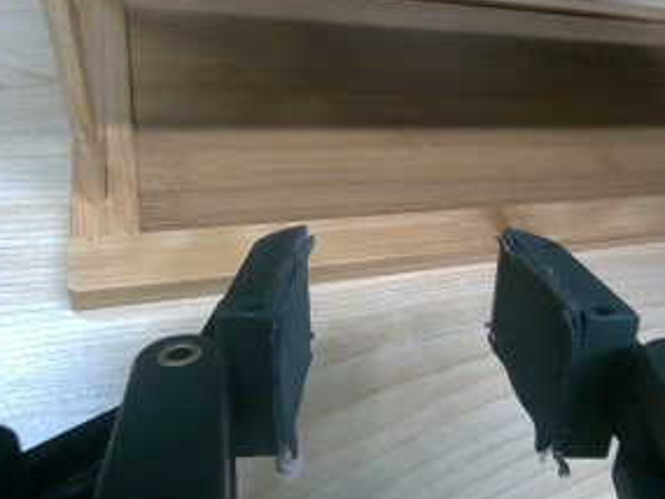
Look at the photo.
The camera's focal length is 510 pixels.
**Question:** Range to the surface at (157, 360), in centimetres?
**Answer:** 7.1 centimetres.

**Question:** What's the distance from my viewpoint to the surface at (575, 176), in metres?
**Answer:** 0.238 metres.

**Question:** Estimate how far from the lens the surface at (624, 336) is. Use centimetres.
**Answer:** 7.3 centimetres.

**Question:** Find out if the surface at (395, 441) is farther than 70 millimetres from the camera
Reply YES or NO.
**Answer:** YES.

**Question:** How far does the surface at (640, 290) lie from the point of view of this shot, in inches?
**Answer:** 7.9 inches.

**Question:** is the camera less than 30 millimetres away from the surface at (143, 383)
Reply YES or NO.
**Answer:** NO.

